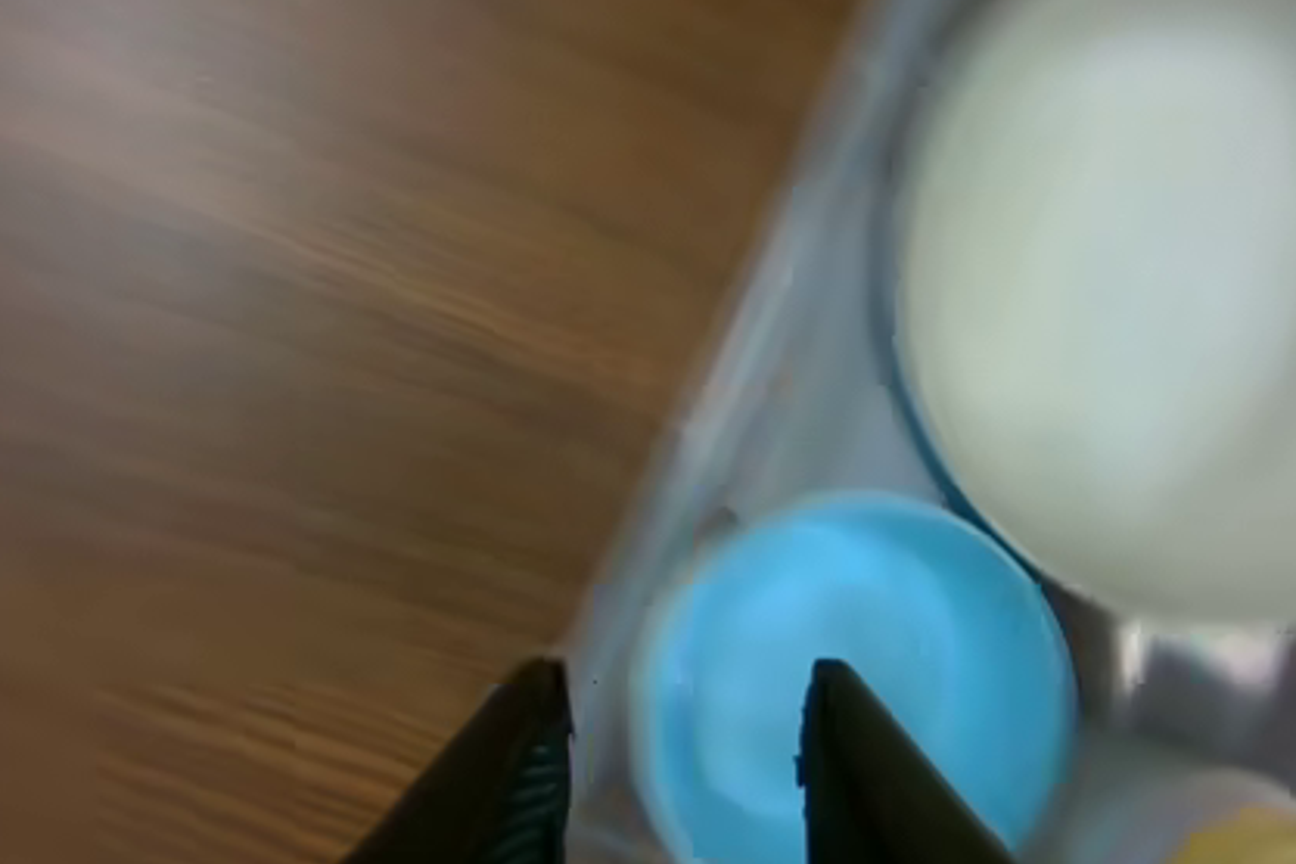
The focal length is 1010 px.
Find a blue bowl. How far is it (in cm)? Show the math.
Pixel: (862, 579)
Endpoints: (636, 747), (1056, 634)
Size in pixels = sqrt((1056 - 636)^2 + (747 - 634)^2) = 435 px
Actual size: about 13.0 cm
Distance from the camera = focal length * actual size / size in pixels = 1010 * 13.0 / 435 = 30.2 cm
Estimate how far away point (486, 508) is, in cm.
32.4
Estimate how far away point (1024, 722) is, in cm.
29.1
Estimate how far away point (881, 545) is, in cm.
31.4
